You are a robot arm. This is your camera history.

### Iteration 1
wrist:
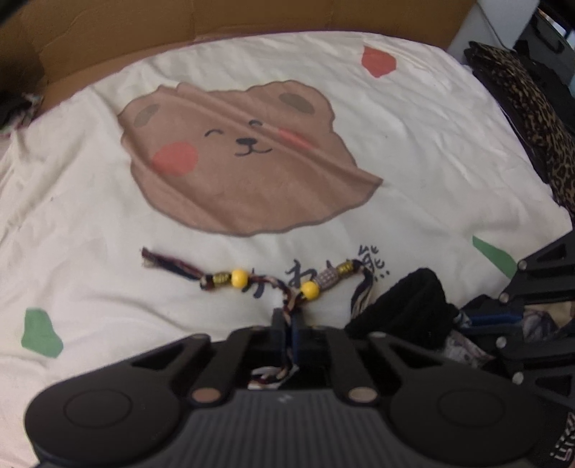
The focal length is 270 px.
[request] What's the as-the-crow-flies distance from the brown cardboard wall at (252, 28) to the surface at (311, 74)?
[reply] 17.2 centimetres.
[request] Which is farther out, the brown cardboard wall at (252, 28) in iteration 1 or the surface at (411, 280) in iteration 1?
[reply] The brown cardboard wall at (252, 28) in iteration 1.

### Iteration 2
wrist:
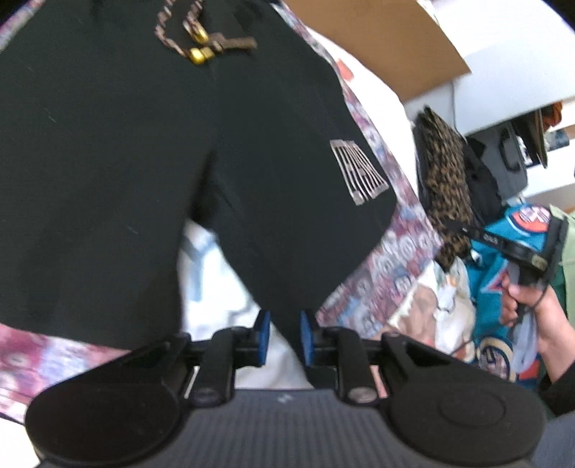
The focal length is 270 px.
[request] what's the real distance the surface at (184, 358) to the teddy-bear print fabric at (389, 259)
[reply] 27.8 centimetres.
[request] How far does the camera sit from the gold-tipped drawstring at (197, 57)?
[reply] 17.5 centimetres.
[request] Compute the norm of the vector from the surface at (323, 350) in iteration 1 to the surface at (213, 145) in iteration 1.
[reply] 16.9 centimetres.
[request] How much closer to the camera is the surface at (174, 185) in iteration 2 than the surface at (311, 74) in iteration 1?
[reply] 7.6 centimetres.
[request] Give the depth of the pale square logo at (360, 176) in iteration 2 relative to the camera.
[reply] 30.0 centimetres.
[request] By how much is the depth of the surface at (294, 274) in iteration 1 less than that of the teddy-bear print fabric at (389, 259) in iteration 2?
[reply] 14.3 centimetres.
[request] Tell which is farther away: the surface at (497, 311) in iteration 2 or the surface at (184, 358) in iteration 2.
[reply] The surface at (497, 311) in iteration 2.
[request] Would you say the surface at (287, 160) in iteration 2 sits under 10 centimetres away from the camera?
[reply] No.
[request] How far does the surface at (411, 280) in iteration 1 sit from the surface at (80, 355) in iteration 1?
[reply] 21.9 centimetres.
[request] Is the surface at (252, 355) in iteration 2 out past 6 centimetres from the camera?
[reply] Yes.
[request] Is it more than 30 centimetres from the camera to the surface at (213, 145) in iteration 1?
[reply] No.
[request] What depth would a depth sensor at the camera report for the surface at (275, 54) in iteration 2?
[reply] 25.0 centimetres.
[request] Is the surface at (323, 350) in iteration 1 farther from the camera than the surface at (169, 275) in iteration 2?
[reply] No.
